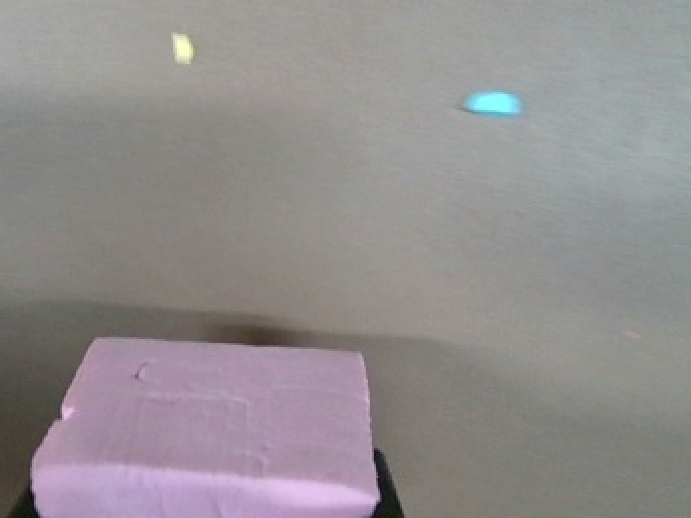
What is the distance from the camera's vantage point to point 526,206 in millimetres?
220

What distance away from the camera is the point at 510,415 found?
23.0 centimetres

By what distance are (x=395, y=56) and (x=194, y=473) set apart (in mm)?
133

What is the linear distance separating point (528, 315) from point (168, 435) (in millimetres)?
124

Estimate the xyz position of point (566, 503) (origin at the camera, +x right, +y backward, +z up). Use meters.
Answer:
(0.063, -0.234, -0.070)

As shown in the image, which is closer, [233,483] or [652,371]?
[233,483]

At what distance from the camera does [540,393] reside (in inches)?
9.01

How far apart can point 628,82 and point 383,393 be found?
110 mm

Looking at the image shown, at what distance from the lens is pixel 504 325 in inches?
8.88

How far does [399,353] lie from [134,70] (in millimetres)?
111

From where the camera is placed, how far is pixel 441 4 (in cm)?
21.1

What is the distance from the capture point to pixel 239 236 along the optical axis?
22.0cm

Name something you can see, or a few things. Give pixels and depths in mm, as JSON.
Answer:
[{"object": "pink block", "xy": [208, 469], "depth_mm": 125}]

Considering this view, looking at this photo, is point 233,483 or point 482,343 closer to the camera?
point 233,483

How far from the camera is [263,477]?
12.4 centimetres

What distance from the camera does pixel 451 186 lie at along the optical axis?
0.219m

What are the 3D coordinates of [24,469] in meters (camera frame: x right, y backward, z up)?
(-0.097, -0.228, -0.064)

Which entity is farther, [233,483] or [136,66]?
[136,66]
